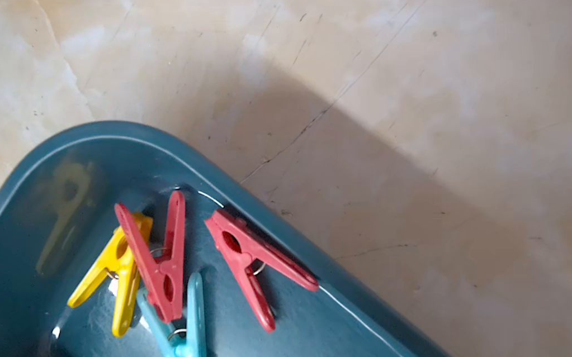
What is the true 3D distance from pixel (449, 247) to pixel (395, 114)?
Answer:
6.0 centimeters
Depth estimate for pixel (449, 247), please.
Answer:
17.3 centimeters
Depth reading at pixel (466, 36)?
Answer:
17.6 centimeters
I want to know how far pixel (537, 116) is from the camera.
Answer:
17.3 centimeters
Can you estimate how far pixel (275, 356) is from pixel (537, 116)?
Answer:
15.0 centimeters
What's the distance from my viewpoint to pixel (275, 356)?
Answer:
17.3 centimeters
Under 9.2 centimeters from the camera, pixel (395, 114)?
Answer:
no
